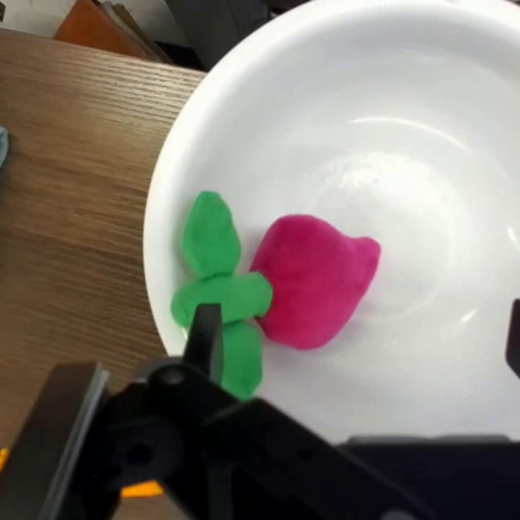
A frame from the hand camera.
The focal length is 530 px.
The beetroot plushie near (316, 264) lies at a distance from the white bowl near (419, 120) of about 9.5 centimeters.
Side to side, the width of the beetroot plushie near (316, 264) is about 5.4 centimeters.
